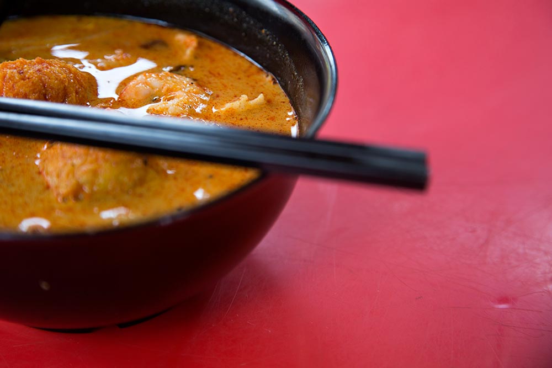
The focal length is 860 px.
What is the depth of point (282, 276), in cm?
35.5
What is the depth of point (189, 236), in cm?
27.3
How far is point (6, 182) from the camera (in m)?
0.33
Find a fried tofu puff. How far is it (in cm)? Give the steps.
Pixel: (91, 171)
Endpoints: (39, 169), (154, 173)
Size in pixels = √((154 − 39)² + (173 − 169)²) = 115 px
Actual size ≈ 4.2 cm
Depth = focal length × actual size / size in pixels = 860 × 4.2 / 115 = 31.4 cm
